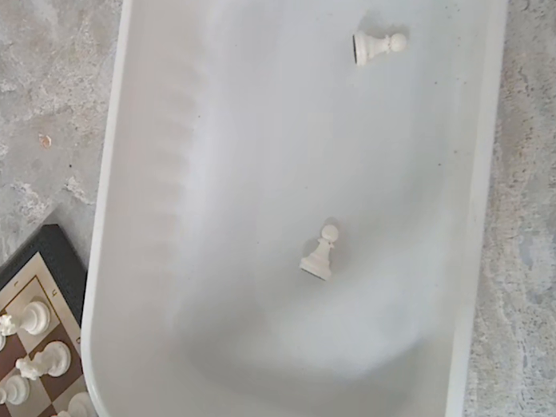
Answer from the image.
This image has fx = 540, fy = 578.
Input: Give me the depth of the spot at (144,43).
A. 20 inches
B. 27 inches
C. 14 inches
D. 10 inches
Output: D.
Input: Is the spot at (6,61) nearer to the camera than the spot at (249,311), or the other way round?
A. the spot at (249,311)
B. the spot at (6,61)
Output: A.
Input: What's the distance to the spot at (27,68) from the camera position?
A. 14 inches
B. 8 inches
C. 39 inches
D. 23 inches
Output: A.
